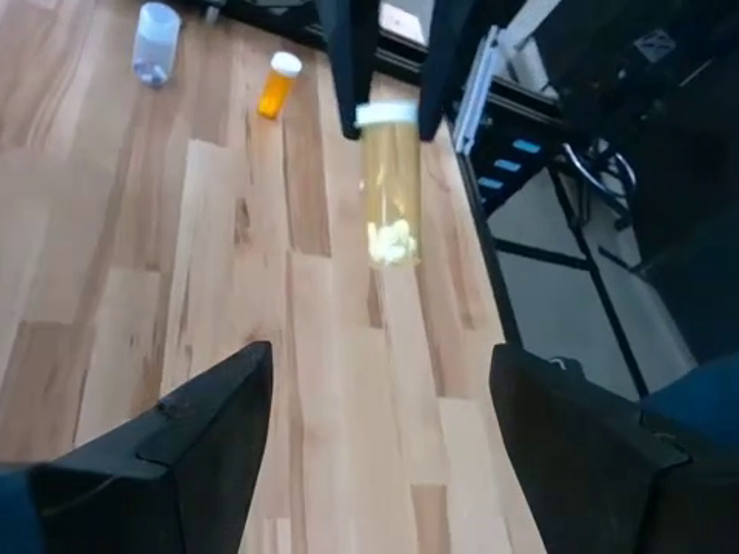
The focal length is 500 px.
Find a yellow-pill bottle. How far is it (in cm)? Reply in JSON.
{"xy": [287, 63], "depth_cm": 46.3}
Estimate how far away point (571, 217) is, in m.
2.44
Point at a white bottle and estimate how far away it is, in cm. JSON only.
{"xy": [156, 37], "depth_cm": 42.3}
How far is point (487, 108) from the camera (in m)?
0.70
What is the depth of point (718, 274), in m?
2.17
